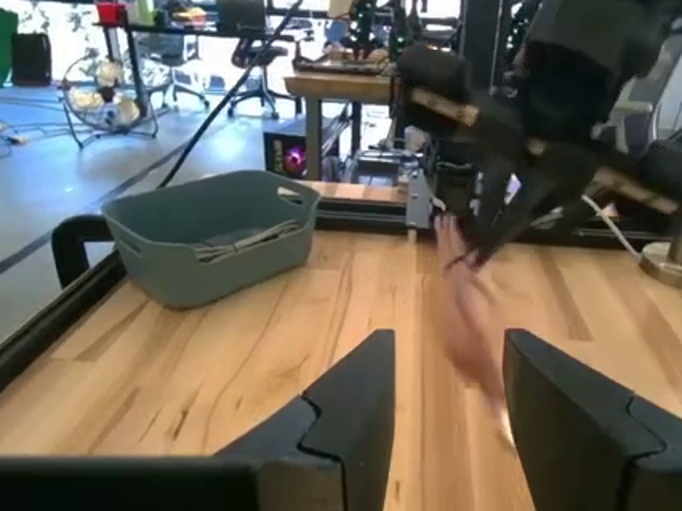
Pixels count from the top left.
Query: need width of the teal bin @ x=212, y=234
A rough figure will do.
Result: I'd say 0.20 metres.
